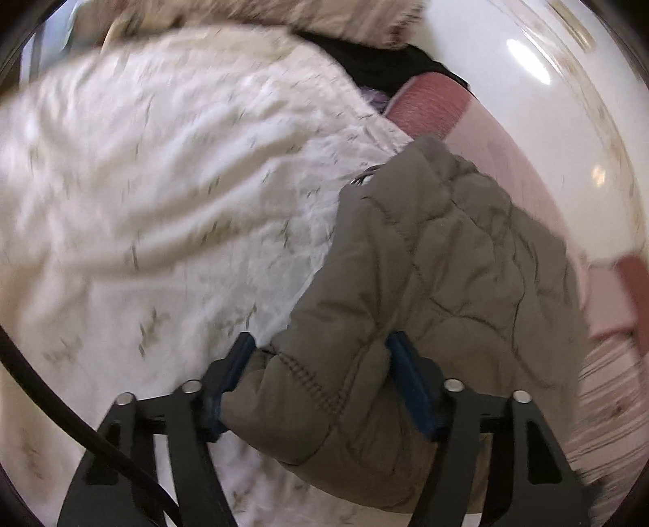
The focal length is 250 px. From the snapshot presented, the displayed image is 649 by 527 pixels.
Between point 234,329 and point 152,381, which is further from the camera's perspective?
point 234,329

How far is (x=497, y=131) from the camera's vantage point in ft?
1.052

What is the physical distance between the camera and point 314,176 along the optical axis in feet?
0.750

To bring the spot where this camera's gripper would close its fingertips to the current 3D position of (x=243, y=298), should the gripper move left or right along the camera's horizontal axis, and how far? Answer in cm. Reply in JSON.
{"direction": "left", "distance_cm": 4.5}

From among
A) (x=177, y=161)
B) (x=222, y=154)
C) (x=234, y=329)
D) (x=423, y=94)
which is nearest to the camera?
(x=234, y=329)

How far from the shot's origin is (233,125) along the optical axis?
19.8 centimetres

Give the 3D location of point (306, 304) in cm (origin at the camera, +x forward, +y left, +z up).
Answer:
(9.5, 0.6, -1.3)

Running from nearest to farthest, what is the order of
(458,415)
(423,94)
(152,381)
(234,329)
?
(458,415) → (152,381) → (234,329) → (423,94)

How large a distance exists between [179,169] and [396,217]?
0.149m

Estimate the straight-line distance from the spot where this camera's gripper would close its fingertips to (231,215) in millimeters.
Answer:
96

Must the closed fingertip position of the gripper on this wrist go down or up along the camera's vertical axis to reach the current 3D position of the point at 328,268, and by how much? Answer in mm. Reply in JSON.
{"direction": "up", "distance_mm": 36}

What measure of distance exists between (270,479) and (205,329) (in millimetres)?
89

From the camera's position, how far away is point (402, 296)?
0.382 feet

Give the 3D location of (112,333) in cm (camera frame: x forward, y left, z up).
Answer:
(8.8, 10.3, -3.1)

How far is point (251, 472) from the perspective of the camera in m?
0.094

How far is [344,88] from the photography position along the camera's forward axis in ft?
1.020

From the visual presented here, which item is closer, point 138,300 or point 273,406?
point 273,406

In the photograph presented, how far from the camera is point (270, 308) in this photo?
144 millimetres

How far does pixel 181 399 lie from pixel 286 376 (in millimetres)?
36

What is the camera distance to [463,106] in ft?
1.031

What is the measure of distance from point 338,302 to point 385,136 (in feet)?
1.100

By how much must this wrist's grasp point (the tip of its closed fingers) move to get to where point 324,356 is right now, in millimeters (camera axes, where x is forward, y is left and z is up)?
(-48, -1, 6)

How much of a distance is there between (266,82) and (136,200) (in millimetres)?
251

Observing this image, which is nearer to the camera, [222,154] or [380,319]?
[380,319]

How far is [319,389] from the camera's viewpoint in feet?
0.252

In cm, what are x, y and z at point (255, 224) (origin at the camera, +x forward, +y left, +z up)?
(16.3, 4.5, 3.1)

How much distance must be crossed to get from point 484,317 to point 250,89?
330 mm
